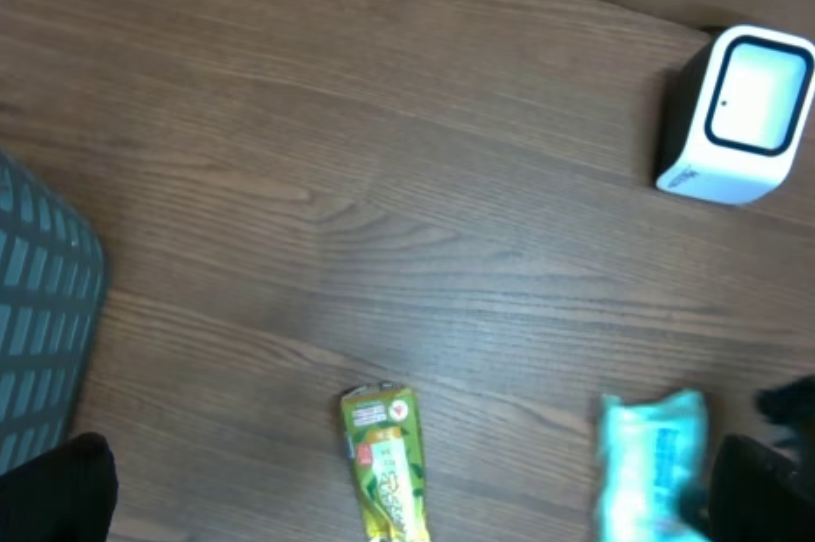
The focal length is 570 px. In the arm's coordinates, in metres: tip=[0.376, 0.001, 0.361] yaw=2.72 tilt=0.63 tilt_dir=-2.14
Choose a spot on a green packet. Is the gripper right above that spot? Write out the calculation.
Green packet: pixel (378, 404)
Going straight down, the gripper lands at: (352, 384)
Offset right in the image ≈ 0.019 m
Offset up in the image ≈ -0.012 m
Image right, in the arm's axes = (cos(yaw), sin(yaw)) = (cos(2.72), sin(2.72)) = (-0.912, 0.409)
Image up, in the arm's axes = (-sin(yaw), cos(yaw)) = (-0.409, -0.912)
Move = offset right × image right + offset up × image up = 0.019 × (-0.912, 0.409) + (-0.012) × (-0.409, -0.912) = (-0.012, 0.019) m
Target = tip + move = (0.376, 0.001) + (-0.012, 0.019) = (0.364, 0.020) m
Length of the move = √((-0.012)² + 0.019²) = 0.022 m
Lined up (within 0.02 m)? 0.022 ≥ 0.02, so no
